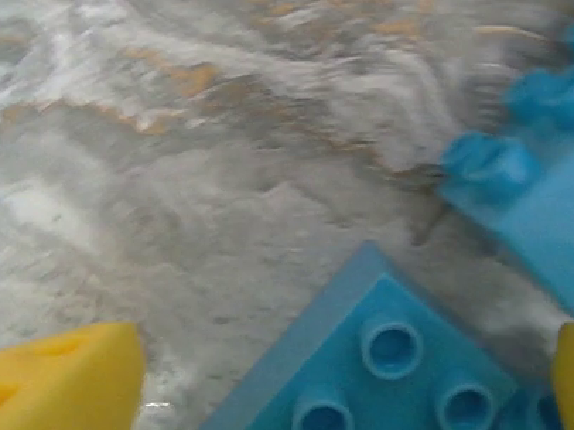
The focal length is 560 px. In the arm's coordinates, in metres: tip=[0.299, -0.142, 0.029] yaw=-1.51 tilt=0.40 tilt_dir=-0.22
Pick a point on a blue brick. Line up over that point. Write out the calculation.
Blue brick: at (371, 392)
Spot straight below the gripper: (346, 353)
Error right in the picture ~ 0.004 m
Error up in the picture ~ -0.006 m
Picture right, in the arm's axes = (cos(yaw), sin(yaw)) = (cos(-1.51), sin(-1.51)) = (0.061, -0.998)
Picture up, in the arm's axes = (-sin(yaw), cos(yaw)) = (0.998, 0.061)
Move = error right * picture right + error up * picture up = 0.004 * (0.061, -0.998) + (-0.006) * (0.998, 0.061) = (-0.006, -0.004) m
Target = tip + move = (0.299, -0.142) + (-0.006, -0.004) = (0.293, -0.146) m
Distance to move = sqrt((-0.006)**2 + (-0.004)**2) = 0.007 m
Already lined up (within 0.02 m)? 0.007 < 0.02, so yes
